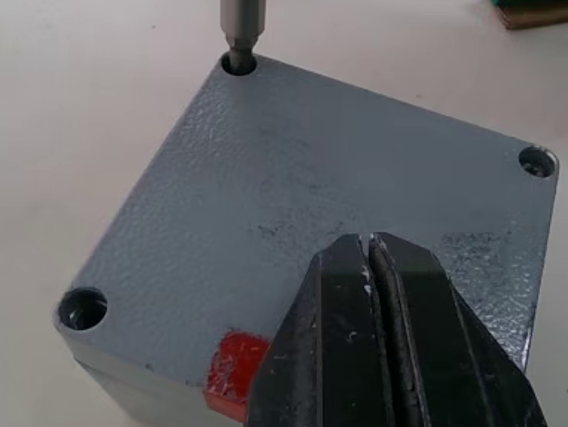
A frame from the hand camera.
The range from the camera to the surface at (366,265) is 86 mm.
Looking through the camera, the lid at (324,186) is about 113 mm away.
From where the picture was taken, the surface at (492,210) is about 112 mm away.
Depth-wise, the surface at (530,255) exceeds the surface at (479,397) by 48 mm.
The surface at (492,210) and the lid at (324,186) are 33 mm apart.
